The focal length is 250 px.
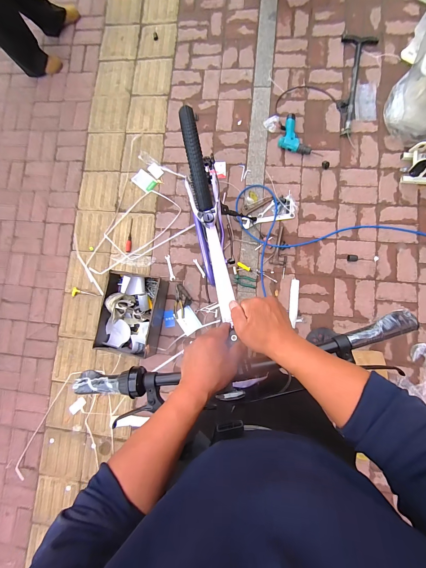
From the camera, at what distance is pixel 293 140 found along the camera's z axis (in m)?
1.380

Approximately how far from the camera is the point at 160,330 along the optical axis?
138.3cm

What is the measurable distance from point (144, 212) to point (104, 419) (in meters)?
1.167

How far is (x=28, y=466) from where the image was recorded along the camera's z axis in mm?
1411

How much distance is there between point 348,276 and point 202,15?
1.842 meters

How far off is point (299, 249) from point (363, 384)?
3.608 ft

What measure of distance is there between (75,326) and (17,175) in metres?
1.060

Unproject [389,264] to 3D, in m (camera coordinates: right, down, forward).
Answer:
(0.889, -0.101, 1.280)

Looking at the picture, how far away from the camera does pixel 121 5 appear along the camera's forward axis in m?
1.669

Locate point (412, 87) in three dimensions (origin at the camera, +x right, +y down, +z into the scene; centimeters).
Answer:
(95.3, -93.8, 121.5)

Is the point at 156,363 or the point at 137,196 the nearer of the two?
the point at 156,363

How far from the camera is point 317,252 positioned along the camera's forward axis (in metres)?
1.337

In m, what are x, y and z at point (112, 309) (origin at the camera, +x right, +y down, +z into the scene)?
(-0.498, 0.128, 1.264)

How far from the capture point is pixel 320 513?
24.2 centimetres

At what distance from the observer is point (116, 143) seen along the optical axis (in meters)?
1.553

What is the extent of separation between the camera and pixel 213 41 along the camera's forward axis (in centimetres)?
158.0

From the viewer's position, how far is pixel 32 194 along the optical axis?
1587 mm

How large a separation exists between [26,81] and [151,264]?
5.021ft

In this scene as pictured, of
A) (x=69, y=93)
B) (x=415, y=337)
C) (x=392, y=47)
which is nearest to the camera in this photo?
(x=415, y=337)

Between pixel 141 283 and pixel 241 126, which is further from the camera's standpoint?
pixel 241 126

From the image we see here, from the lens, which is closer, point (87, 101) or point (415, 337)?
point (415, 337)

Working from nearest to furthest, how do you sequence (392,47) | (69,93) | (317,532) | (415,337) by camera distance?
1. (317,532)
2. (415,337)
3. (392,47)
4. (69,93)

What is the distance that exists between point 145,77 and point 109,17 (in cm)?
52.5
